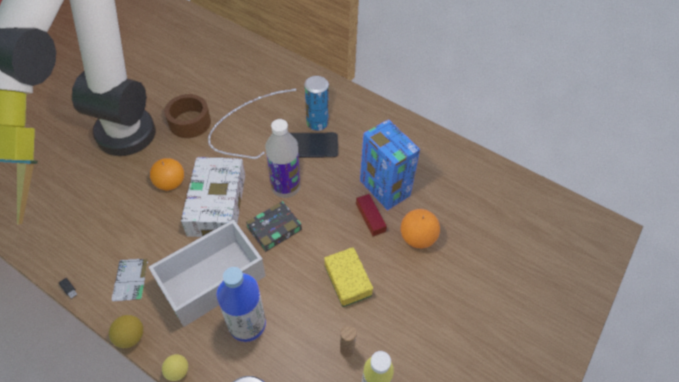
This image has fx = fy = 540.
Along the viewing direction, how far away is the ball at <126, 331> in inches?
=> It's about 37.7 inches away.
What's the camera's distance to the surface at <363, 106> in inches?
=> Estimated at 53.4 inches.
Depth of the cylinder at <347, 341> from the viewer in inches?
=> That's 36.4 inches.
